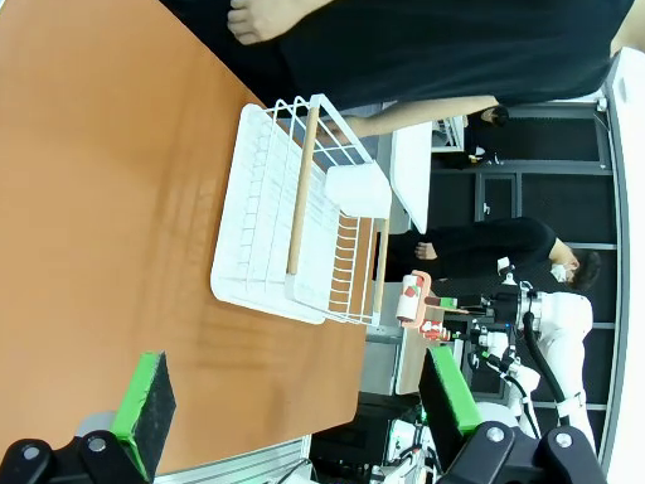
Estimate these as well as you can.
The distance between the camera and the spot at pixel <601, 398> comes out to 3.11 metres.
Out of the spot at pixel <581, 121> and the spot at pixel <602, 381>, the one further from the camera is the spot at pixel <581, 121>.
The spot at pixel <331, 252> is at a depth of 1.05 metres.
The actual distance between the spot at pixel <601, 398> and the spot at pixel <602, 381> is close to 0.15 metres.
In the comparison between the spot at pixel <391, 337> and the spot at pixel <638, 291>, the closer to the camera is the spot at pixel <391, 337>.
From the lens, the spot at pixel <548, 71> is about 0.68 metres away.
